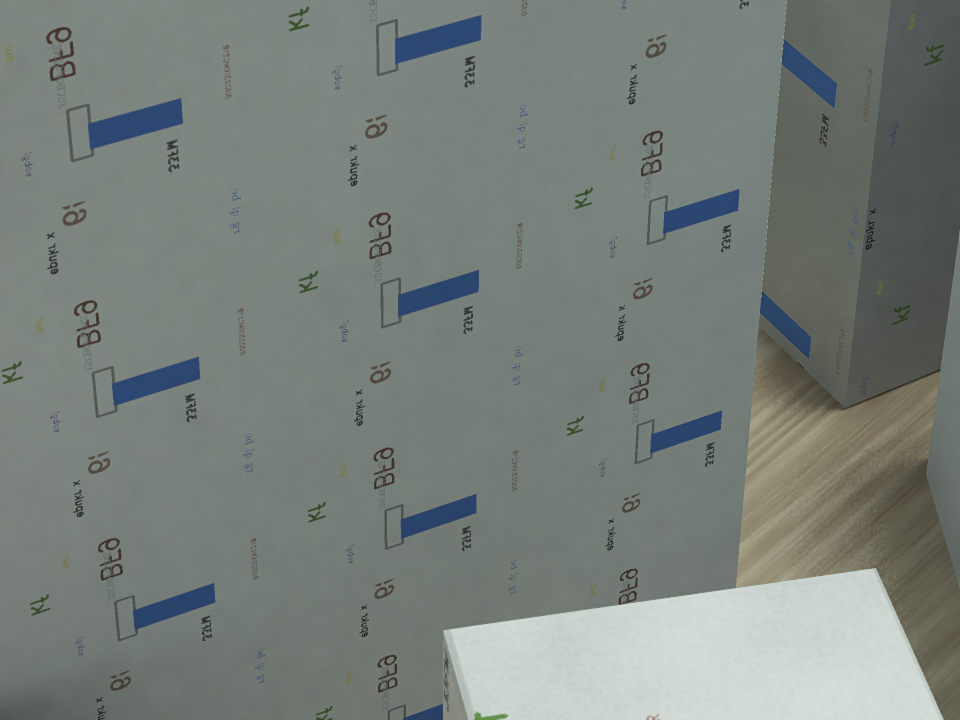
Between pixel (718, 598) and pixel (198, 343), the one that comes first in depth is pixel (718, 598).
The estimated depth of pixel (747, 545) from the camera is 69.6 cm.
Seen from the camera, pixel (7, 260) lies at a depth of 45.8 cm.
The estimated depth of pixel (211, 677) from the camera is 53.5 cm.
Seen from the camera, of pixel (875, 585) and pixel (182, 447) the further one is pixel (182, 447).
